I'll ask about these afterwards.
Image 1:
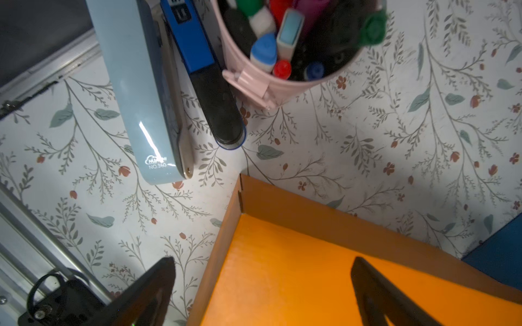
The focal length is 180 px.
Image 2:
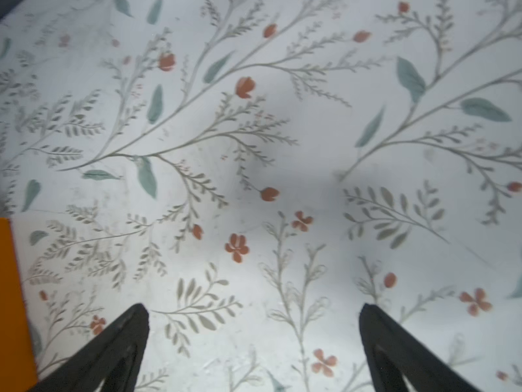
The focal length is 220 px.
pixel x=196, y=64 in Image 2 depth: 17 cm.
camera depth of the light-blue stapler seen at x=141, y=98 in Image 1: 14 cm.
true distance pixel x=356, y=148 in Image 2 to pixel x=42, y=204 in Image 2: 27 cm.
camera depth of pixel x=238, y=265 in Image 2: 15 cm.
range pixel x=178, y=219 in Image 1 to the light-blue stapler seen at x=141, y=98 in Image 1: 13 cm.
